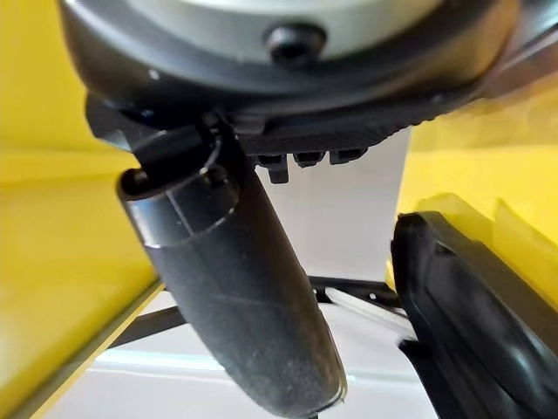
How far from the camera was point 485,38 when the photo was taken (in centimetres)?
4.9

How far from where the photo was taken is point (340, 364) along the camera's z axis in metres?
0.086

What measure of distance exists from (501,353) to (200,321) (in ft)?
0.721

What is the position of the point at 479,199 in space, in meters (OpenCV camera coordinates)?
(0.193, -0.018, 0.258)

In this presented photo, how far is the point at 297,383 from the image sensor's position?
0.228 ft

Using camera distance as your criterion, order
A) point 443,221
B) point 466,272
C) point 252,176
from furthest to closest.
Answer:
point 443,221
point 466,272
point 252,176

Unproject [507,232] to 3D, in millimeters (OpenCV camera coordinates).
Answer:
(190, 12, 222)

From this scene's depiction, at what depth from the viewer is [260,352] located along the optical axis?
64mm

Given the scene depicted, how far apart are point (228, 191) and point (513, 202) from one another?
262mm

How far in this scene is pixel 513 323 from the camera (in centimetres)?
17.2

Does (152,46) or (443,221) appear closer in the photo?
(152,46)

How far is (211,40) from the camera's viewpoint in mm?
42

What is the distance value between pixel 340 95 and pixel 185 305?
5.6cm

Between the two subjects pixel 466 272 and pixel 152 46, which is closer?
pixel 152 46

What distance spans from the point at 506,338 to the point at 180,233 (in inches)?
8.86

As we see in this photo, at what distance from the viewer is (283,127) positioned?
6.5cm

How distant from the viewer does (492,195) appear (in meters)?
0.242

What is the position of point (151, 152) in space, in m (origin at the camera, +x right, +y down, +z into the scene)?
(-0.027, -0.014, 0.055)

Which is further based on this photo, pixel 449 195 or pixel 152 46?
pixel 449 195

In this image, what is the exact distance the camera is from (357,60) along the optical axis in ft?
0.152

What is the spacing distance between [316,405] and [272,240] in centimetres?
4.8

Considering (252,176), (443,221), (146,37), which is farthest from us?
(443,221)

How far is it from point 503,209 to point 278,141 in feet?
0.810
